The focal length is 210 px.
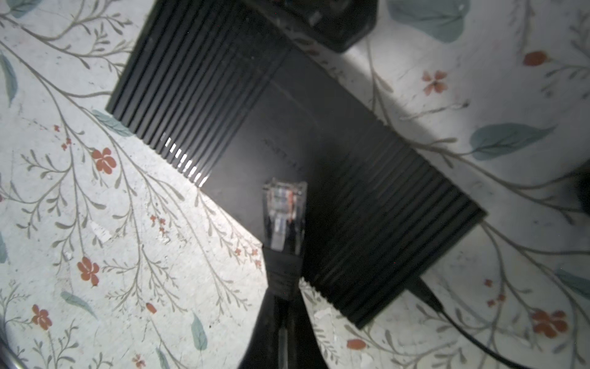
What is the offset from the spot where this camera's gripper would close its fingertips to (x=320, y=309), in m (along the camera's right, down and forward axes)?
(0.022, 0.019, 0.024)

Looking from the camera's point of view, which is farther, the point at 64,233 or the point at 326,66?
the point at 64,233

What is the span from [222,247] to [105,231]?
7.8cm

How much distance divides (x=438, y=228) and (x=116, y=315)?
0.198 meters

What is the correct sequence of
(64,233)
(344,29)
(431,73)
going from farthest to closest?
1. (64,233)
2. (431,73)
3. (344,29)

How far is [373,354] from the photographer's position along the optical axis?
0.119m

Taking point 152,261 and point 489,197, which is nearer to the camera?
point 489,197

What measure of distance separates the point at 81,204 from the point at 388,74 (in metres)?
0.188

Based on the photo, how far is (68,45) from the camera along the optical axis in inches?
4.45

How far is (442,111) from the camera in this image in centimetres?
9.3

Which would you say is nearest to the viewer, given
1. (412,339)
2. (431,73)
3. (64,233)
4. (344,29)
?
(344,29)

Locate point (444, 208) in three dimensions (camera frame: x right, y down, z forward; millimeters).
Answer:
(58, 10, 75)

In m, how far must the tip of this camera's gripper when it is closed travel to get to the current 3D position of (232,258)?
0.041

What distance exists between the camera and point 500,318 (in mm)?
105

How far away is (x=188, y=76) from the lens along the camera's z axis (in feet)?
0.263

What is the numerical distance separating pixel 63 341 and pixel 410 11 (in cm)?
29.1

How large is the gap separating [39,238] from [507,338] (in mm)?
286

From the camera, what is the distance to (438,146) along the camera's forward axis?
9.6cm

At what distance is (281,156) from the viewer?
0.080m

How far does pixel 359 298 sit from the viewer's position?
0.085 meters

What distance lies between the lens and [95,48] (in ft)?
0.364

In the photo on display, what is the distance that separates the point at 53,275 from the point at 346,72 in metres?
0.224

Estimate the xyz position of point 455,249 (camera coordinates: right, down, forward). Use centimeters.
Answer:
(8.5, 3.2, 10.2)

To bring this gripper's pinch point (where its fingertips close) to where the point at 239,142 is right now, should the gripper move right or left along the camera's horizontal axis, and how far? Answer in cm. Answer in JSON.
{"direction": "left", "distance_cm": 1.7}

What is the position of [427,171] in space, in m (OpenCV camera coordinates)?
(0.051, -0.003, 0.073)

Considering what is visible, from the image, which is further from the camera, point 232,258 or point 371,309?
point 232,258

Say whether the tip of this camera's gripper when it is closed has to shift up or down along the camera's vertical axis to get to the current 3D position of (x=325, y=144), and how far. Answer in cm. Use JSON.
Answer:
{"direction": "up", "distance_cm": 6.3}
